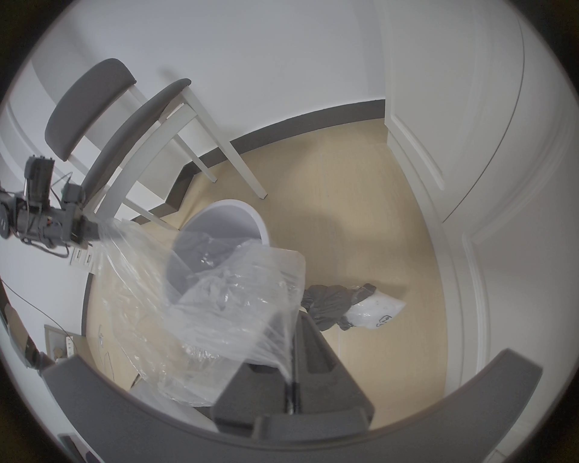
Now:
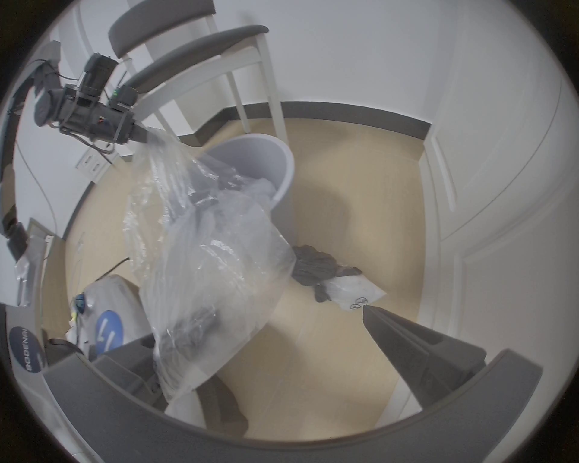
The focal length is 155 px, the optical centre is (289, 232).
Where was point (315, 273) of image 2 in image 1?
[331, 315]
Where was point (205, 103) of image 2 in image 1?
[164, 168]
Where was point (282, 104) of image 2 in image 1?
[233, 143]
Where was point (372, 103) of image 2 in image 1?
[319, 104]
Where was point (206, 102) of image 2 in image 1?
[165, 167]
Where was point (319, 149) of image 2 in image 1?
[287, 173]
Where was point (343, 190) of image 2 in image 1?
[326, 206]
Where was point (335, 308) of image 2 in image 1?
[362, 329]
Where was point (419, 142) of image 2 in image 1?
[379, 123]
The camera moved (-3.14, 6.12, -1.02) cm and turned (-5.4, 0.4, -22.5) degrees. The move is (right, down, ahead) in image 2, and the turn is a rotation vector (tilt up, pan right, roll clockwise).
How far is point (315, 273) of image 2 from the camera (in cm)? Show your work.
Same point in image 1: (331, 315)
Lens distortion: too large to triangulate
Depth by eye ≈ 26.7 cm
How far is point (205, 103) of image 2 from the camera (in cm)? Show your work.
Same point in image 1: (164, 168)
Lens distortion: too large to triangulate
Depth by eye ≈ 64.6 cm
